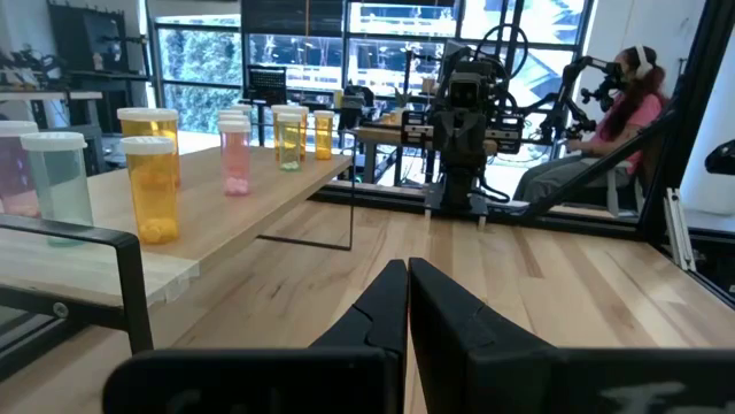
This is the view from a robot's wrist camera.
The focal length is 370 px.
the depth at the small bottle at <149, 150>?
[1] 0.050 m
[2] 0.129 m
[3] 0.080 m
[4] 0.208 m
[4]
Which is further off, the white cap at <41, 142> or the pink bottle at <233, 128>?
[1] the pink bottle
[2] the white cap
[1]
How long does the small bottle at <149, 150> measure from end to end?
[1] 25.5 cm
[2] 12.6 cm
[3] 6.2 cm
[3]
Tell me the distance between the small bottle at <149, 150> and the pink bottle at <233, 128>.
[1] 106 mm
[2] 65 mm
[1]
